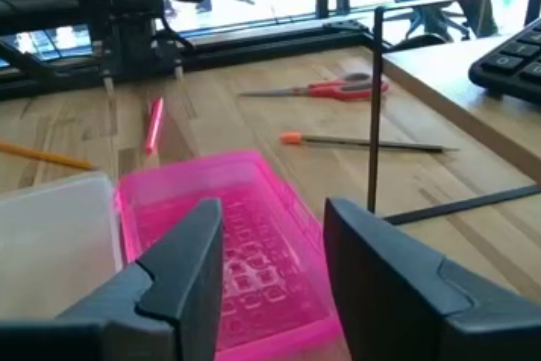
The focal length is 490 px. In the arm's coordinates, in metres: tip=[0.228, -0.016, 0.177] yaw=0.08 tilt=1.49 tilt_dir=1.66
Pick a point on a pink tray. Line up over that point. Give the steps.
Pink tray: at (279, 320)
Where the gripper would land: below the picture
Error right in the picture ≈ 0.006 m
Error up in the picture ≈ 0.149 m
Picture right, in the arm's axes = (cos(yaw), sin(yaw)) = (cos(0.08), sin(0.08)) = (0.997, 0.080)
Picture up, in the arm's axes = (-sin(yaw), cos(yaw)) = (-0.080, 0.997)
Move = error right * picture right + error up * picture up = 0.006 * (0.997, 0.080) + 0.149 * (-0.080, 0.997) = (-0.006, 0.149) m
Goal = tip + move = (0.228, -0.016) + (-0.006, 0.149) = (0.222, 0.133) m
Distance to move = sqrt((-0.006)^2 + 0.149^2) = 0.149 m
Lined up to begin with (within 0.02 m)? 0.149 >= 0.02, so no
